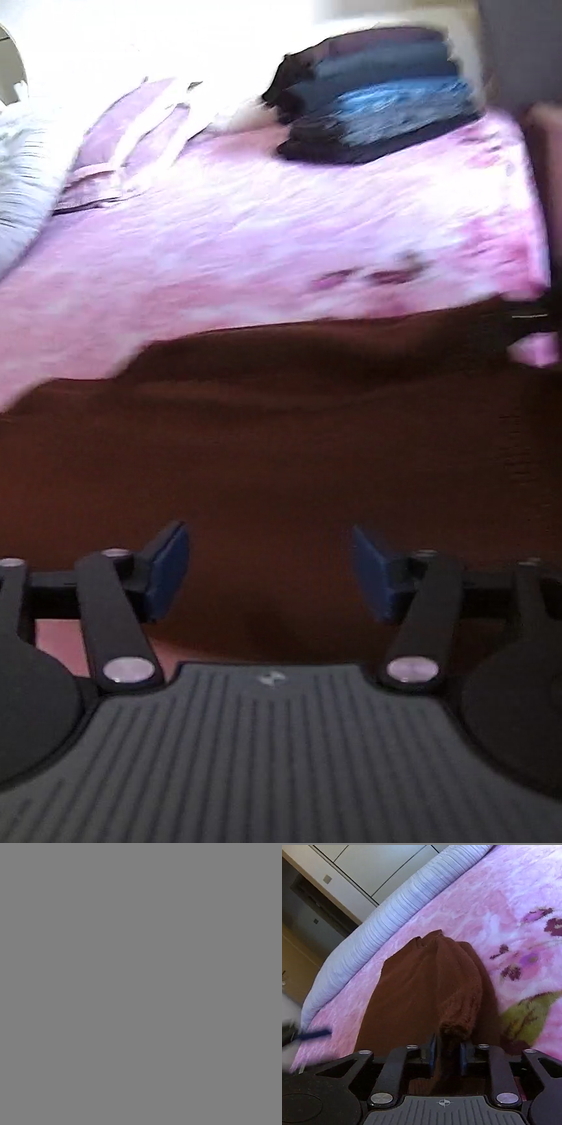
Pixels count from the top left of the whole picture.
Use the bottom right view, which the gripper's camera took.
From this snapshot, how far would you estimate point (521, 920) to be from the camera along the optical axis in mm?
283

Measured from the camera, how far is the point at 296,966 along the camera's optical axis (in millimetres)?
2054

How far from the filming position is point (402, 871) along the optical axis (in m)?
1.792

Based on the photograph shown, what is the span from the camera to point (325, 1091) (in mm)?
58

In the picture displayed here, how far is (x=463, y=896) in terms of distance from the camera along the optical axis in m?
0.565

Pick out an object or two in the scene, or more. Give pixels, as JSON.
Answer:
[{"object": "brown garment", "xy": [416, 993]}]

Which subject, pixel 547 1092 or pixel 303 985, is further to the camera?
pixel 303 985

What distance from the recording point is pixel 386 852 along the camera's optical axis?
1.670 meters

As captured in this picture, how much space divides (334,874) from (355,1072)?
7.227 ft

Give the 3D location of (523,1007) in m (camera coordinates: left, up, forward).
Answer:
(-0.097, -0.022, 0.187)

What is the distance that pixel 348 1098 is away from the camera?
2.24 inches

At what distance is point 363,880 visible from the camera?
1.827 meters

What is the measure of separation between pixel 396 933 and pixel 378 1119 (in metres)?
0.853

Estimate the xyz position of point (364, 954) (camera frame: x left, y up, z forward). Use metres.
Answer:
(0.263, 0.137, 0.934)

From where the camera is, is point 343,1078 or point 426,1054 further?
point 426,1054

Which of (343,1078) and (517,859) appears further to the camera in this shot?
(517,859)

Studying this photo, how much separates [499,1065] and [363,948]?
922 millimetres

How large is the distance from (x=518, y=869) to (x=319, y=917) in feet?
9.329
